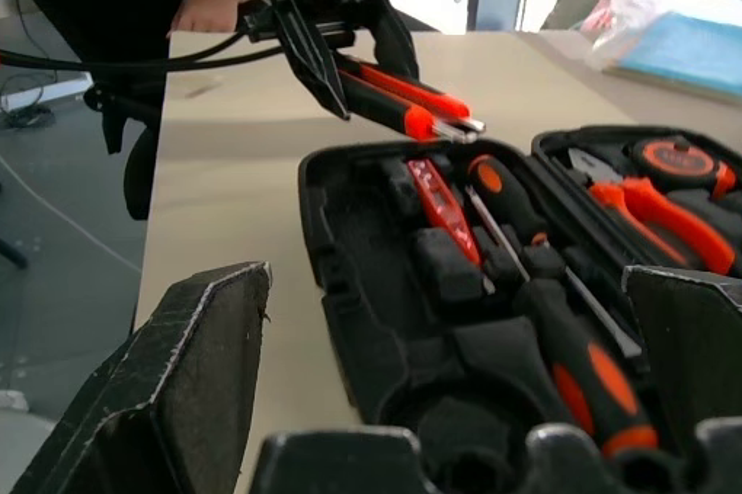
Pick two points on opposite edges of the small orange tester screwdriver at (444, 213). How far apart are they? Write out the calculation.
Actual size ≈ 1.8 cm
Endpoints: (428, 222), (459, 206)
Size in pixels = sqrt((459 - 428)^2 + (222 - 206)^2) = 35 px
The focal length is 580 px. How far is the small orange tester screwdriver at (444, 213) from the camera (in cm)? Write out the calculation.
Distance from the camera = focal length * actual size / size in pixels = 580 * 1.8 / 35 = 29.8 cm
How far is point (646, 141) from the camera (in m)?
0.383
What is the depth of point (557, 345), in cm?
22.7
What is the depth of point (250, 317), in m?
0.091
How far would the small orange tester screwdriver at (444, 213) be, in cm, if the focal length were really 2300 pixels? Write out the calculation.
Distance from the camera = focal length * actual size / size in pixels = 2300 * 1.8 / 35 = 118.3 cm
